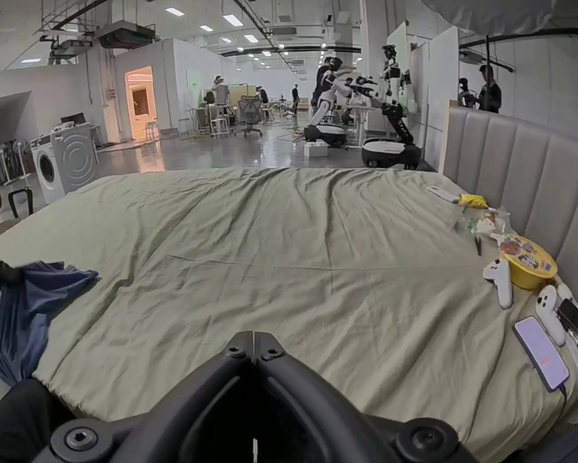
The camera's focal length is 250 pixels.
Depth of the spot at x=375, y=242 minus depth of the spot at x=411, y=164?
-208.8 cm.

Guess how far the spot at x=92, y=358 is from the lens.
28.0 cm.

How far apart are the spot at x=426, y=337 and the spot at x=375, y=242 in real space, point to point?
28.8 cm.

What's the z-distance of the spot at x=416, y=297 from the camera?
43.2 cm.

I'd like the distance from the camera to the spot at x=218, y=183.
99.6 cm.

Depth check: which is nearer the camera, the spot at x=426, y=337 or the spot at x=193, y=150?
The spot at x=426, y=337.

